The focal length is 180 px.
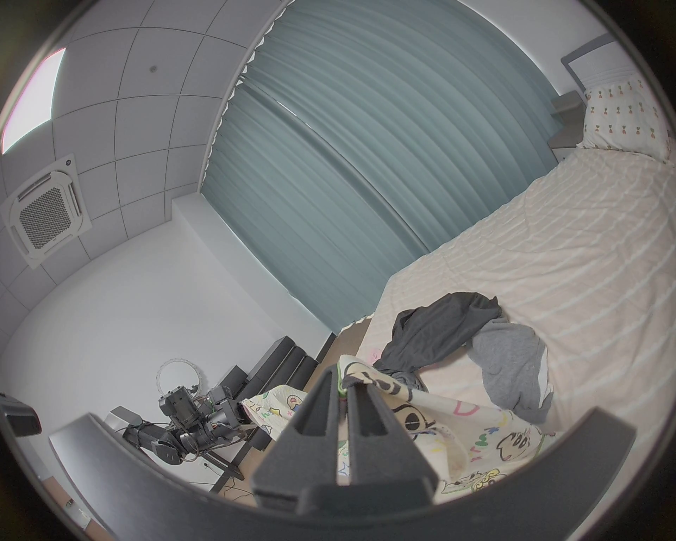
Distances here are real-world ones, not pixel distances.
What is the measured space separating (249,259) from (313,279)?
36.08 inches

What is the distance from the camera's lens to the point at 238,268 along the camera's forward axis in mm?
2091

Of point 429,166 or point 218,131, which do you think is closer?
point 429,166

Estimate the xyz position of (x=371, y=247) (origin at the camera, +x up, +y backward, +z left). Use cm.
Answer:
(21.2, -164.3, -31.5)

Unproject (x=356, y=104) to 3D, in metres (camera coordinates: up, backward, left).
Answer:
(1.247, -1.065, -0.147)

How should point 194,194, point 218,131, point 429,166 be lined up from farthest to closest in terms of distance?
point 194,194 → point 218,131 → point 429,166

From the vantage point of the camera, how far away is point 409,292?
3.287 feet

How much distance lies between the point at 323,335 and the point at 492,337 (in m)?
2.262

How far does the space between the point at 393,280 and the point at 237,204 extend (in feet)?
6.582

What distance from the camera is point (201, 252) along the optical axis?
2.025 meters

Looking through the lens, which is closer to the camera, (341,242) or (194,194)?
(341,242)

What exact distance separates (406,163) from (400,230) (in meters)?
0.517

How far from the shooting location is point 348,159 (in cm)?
131.3

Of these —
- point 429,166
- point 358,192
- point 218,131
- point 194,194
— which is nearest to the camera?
point 429,166

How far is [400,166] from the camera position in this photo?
120.3 cm

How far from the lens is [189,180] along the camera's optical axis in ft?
6.207

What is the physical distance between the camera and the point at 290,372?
187.4 cm

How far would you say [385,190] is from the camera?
4.376 ft

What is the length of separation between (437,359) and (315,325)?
2.118m

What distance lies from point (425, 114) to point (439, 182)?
498 millimetres

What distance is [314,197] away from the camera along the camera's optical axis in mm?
1609

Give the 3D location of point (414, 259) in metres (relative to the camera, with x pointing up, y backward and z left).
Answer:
(0.093, -1.494, -0.669)

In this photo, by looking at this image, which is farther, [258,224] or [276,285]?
[276,285]
